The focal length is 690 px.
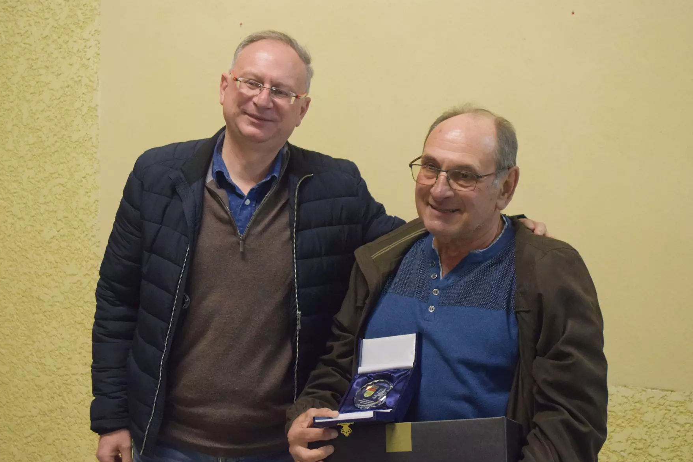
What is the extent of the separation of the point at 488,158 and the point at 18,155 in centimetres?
188

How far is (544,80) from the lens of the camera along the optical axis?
1919mm

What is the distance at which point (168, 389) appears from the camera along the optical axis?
1512mm

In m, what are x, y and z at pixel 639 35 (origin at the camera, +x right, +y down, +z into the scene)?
(0.77, -0.52, 1.85)

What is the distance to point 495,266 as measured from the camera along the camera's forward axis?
50.1 inches

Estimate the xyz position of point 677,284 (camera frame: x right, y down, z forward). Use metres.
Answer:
(0.88, 0.14, 1.84)

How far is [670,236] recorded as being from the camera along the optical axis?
1.84 meters

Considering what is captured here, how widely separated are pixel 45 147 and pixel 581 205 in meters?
1.81

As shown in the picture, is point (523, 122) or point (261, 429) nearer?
point (261, 429)

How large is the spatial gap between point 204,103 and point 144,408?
111 centimetres

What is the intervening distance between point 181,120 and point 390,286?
48.5 inches

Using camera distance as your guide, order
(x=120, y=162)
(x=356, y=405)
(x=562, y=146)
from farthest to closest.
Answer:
(x=120, y=162) > (x=562, y=146) > (x=356, y=405)

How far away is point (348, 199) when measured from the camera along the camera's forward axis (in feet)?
5.31

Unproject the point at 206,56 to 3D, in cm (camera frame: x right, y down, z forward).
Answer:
(-46, -57, 225)

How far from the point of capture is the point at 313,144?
2.15 metres

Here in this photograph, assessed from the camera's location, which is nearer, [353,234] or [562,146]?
[353,234]

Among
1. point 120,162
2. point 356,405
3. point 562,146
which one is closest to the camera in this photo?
point 356,405

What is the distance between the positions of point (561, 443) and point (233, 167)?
89cm

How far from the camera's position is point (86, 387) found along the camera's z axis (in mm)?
2448

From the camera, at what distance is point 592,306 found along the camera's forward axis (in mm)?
1174

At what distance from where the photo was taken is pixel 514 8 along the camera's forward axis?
6.35 ft

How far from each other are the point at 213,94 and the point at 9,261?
1.01 metres

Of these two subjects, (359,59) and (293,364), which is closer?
(293,364)
